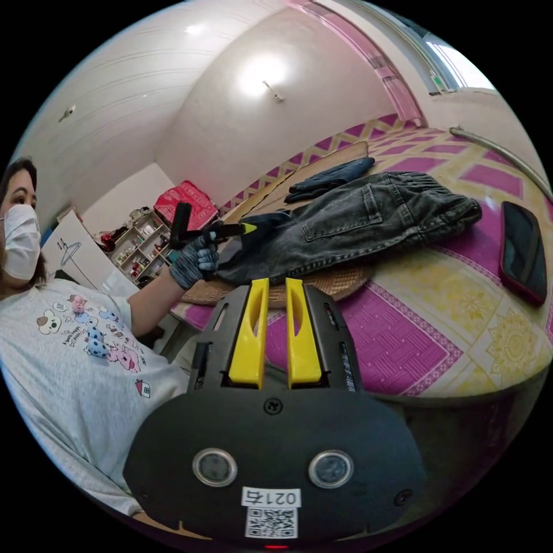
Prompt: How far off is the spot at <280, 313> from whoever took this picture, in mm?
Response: Maybe 274mm.

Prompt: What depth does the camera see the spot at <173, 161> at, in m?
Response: It's roughly 2.673m from the lens.

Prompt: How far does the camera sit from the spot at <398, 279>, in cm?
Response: I'd estimate 18.5cm.

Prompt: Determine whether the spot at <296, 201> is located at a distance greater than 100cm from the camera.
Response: no

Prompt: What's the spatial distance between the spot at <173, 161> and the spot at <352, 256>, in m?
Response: 4.433m or so.

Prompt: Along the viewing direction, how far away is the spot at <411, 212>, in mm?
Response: It's 201mm away.

